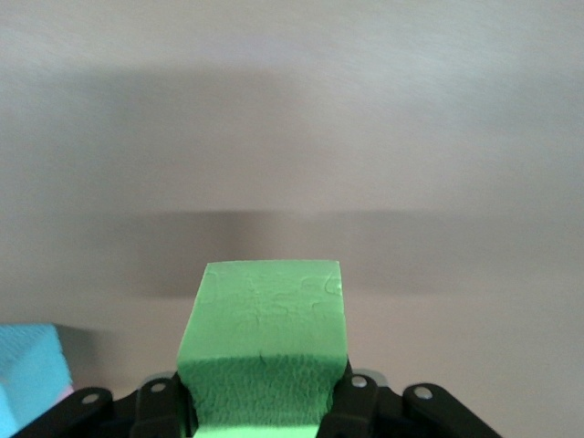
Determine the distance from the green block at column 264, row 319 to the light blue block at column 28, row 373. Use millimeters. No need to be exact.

237

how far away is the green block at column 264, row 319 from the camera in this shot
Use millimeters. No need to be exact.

126

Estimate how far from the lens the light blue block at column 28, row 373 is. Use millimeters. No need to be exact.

255

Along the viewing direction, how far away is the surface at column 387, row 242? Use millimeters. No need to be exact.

264

